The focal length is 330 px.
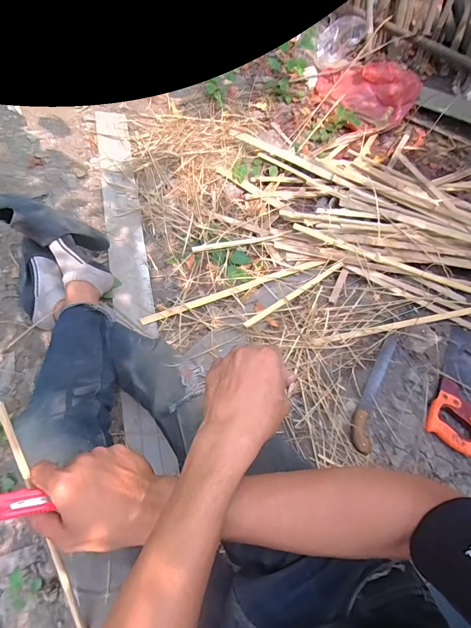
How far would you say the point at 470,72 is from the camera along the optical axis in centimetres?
122.4

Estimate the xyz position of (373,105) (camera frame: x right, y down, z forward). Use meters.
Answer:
(0.517, -0.778, 1.239)

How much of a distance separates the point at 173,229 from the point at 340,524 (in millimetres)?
889

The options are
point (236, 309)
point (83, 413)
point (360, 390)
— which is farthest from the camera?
point (236, 309)

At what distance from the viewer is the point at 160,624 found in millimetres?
220

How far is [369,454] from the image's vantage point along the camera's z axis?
29.37 inches

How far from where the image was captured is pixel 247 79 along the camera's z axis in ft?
4.390

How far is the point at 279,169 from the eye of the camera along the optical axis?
43.92 inches

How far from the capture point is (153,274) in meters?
0.980

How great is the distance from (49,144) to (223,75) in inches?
26.86

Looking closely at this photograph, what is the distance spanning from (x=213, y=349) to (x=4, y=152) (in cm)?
89.0

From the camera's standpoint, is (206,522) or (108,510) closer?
(206,522)

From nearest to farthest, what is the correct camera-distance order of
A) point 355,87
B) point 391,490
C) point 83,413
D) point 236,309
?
point 391,490, point 83,413, point 236,309, point 355,87

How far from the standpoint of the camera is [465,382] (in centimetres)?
80.7

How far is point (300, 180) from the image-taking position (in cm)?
110.3

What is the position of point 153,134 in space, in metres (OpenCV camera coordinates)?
(-0.283, -0.621, 1.147)

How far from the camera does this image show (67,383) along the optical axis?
54.2 cm

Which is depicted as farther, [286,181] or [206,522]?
[286,181]

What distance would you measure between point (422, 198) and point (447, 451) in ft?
2.470

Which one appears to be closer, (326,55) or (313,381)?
(313,381)

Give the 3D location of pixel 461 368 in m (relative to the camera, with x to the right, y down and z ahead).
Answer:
(0.563, 0.135, 0.826)

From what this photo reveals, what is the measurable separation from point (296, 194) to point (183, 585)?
104.5cm

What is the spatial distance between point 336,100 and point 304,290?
2.878 feet
